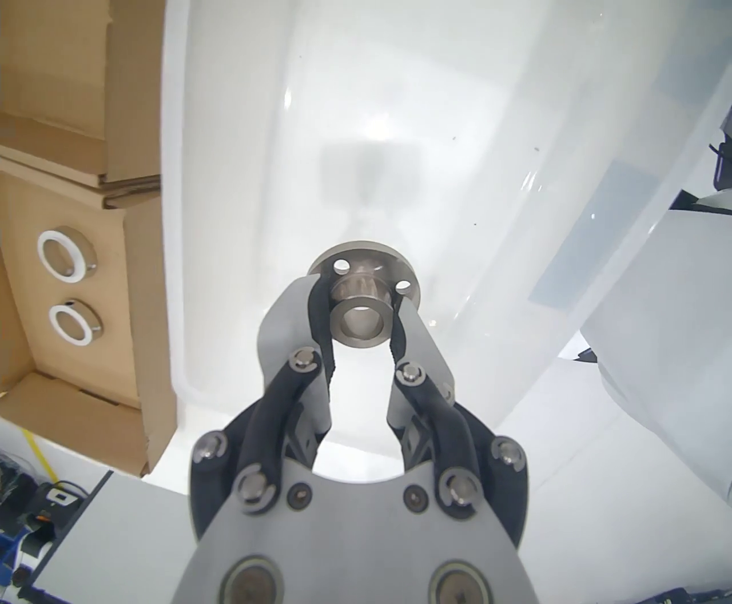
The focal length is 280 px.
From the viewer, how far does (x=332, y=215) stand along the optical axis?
7.96 inches

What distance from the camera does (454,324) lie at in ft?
0.774

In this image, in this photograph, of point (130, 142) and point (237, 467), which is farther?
point (130, 142)

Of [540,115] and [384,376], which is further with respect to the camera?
[384,376]

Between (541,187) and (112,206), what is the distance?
0.267 metres

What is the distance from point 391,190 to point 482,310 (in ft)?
0.404

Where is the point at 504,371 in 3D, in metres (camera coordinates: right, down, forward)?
(0.140, 0.063, 0.257)

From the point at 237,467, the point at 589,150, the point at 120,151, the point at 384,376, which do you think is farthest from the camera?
the point at 384,376

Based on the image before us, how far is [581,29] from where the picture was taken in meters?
0.136

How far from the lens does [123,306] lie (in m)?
0.259

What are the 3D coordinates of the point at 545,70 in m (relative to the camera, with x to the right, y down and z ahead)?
(0.111, -0.140, 0.149)

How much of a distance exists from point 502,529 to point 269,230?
214mm

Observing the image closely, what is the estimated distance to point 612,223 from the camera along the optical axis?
0.185 metres

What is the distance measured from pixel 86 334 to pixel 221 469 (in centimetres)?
31.1

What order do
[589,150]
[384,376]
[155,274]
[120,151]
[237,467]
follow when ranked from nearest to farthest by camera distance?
[237,467] < [120,151] < [589,150] < [155,274] < [384,376]

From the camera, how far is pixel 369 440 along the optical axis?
0.327 m

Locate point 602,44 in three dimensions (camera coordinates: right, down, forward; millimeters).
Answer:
(143, -152, 138)

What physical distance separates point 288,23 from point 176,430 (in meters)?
0.434

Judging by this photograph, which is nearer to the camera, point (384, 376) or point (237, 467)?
point (237, 467)

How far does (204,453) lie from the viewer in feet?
0.229

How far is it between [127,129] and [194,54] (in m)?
0.071

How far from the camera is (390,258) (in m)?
0.124

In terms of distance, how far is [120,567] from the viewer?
498 mm
